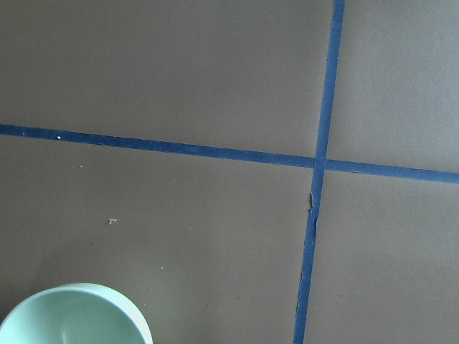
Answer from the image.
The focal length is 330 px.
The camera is 315 millimeters above the work surface.
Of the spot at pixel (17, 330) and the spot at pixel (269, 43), the spot at pixel (17, 330) is higher.
